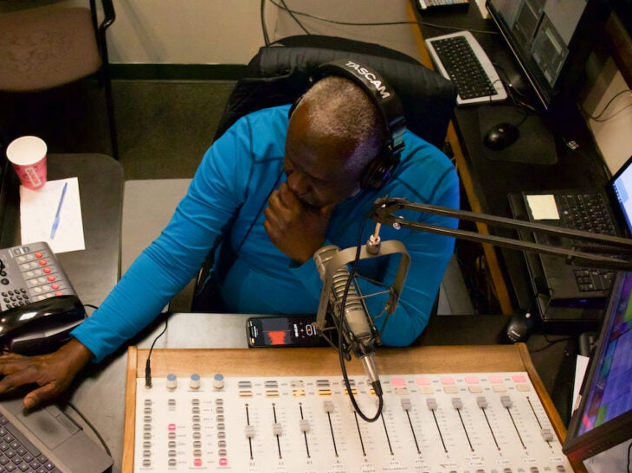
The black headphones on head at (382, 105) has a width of 0.6ft.
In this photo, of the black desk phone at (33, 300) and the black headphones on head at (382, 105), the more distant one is the black desk phone.
